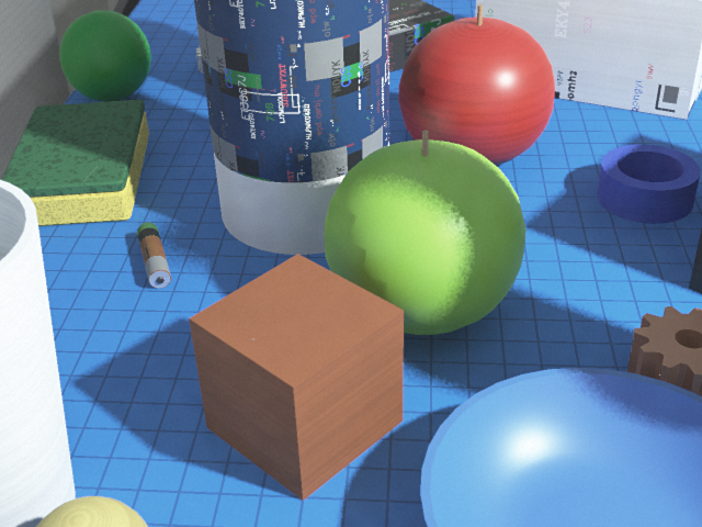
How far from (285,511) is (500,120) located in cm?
23.7

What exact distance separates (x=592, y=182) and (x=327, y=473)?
0.807 ft

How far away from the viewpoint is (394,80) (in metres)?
0.616

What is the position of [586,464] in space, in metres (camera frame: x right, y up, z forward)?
(0.082, -0.071, 0.331)

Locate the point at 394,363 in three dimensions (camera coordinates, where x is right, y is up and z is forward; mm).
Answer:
(16, -36, 337)

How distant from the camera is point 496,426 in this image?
330 millimetres

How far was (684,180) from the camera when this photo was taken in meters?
0.462

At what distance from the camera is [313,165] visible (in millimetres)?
426

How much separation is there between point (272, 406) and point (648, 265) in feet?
0.693

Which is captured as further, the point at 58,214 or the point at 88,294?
the point at 58,214

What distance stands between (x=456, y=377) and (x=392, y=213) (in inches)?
2.89

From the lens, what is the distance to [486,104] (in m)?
0.468

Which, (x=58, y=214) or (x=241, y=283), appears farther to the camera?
(x=58, y=214)

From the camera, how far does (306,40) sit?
392mm

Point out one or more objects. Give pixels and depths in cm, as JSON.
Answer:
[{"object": "battery", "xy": [154, 256], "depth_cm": 43.7}, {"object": "cube", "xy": [301, 371], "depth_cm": 30.3}, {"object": "ball", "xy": [104, 56], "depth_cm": 56.6}]

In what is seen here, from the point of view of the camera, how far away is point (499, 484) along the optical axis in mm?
322

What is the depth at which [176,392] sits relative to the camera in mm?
375
